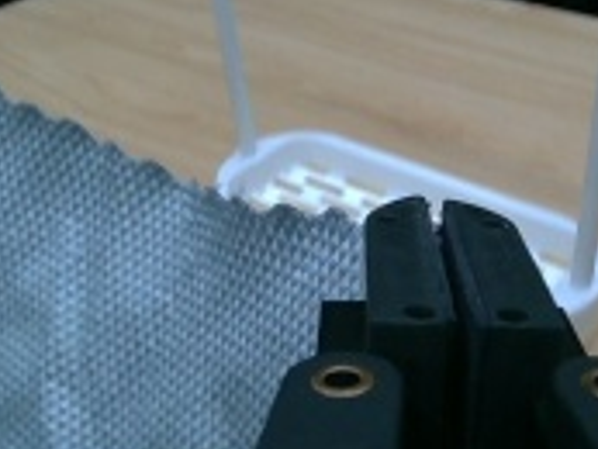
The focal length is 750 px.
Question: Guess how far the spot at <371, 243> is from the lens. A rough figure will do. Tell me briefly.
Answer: In camera coordinates, the spot at <371, 243> has a depth of 4 inches.

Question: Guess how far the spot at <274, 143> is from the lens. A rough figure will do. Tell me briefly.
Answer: In camera coordinates, the spot at <274, 143> has a depth of 13 inches.

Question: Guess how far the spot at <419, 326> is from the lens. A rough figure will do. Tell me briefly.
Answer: In camera coordinates, the spot at <419, 326> has a depth of 3 inches.

